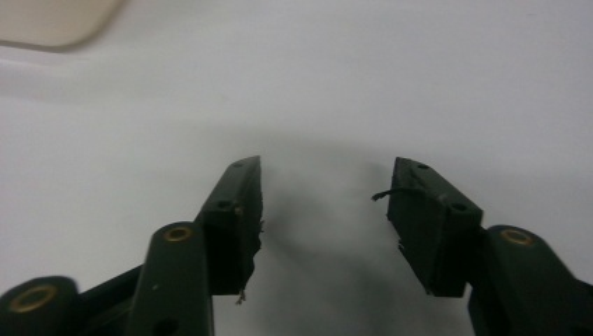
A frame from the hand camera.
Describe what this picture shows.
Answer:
Two black gripper fingers are open over a plain white or light grey surface, with nothing between them but a small dark strand hanging off the right finger, and part of a pale beige object with a rounded corner shows at the top left.
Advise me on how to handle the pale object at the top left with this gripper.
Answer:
Move the open gripper toward the top left to bring the object fully into view, then close gently on its edge.
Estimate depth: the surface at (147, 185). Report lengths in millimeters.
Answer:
Around 146 millimeters
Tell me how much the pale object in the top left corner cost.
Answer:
I can't tell its price from the photo.
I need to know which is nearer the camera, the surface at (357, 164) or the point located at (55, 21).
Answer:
The surface at (357, 164)
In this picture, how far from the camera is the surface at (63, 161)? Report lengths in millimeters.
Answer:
Around 154 millimeters
